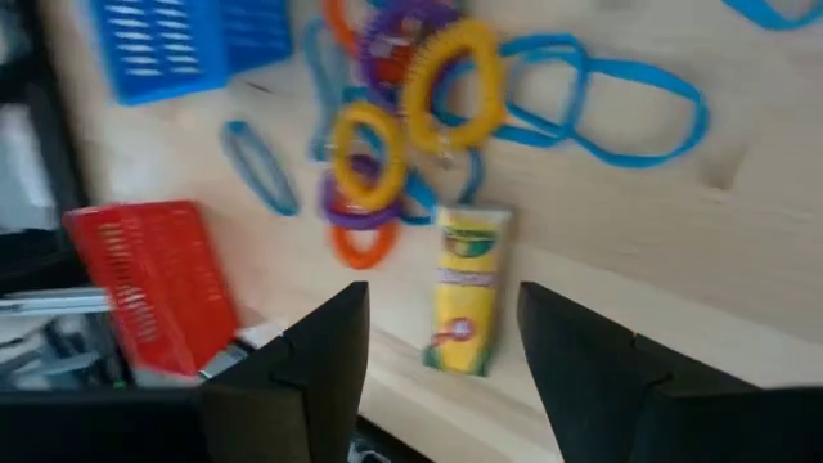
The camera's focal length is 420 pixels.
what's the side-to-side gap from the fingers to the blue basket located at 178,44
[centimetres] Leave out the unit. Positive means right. -16.1
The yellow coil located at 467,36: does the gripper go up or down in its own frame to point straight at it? up
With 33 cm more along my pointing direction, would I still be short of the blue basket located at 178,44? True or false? False
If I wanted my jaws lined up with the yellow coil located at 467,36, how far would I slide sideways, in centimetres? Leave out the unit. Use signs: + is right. 1.3
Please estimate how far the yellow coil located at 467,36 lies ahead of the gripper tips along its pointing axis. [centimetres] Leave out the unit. 9.1
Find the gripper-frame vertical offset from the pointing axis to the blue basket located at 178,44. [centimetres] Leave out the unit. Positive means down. -7.3
